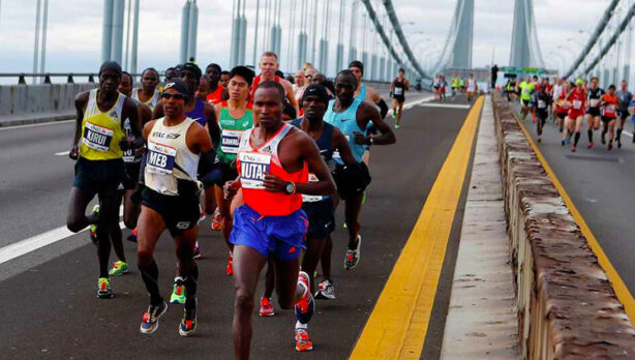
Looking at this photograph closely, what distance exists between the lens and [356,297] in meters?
8.22

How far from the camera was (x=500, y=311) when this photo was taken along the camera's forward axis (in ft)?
24.8

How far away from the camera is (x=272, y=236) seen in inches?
236

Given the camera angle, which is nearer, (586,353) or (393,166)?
(586,353)

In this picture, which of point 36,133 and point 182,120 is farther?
point 36,133

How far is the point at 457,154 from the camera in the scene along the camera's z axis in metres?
23.7

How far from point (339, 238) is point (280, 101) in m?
5.07

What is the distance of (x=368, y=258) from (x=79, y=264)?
2.60 m

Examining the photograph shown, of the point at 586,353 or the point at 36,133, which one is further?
the point at 36,133

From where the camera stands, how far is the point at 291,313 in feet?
25.0

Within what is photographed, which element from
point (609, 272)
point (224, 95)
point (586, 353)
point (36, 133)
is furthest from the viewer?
point (36, 133)

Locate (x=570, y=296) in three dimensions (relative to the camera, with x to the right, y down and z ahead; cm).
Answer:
(102, 47, 446)

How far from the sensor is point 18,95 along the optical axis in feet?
93.6

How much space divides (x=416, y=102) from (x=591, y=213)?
49.9m

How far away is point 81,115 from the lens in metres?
8.55

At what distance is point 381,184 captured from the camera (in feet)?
55.9

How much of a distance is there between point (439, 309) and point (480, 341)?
103cm

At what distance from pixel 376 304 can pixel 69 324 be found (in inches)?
86.9

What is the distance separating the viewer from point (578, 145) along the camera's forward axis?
3035 centimetres

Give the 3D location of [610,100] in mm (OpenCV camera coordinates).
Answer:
(7770, -2097, 29214)

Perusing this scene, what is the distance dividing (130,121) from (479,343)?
132 inches

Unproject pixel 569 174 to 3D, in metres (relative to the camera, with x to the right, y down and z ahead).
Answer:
(4.66, -0.11, 20.39)

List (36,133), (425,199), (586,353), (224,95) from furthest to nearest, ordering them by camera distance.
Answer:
(36,133)
(425,199)
(224,95)
(586,353)
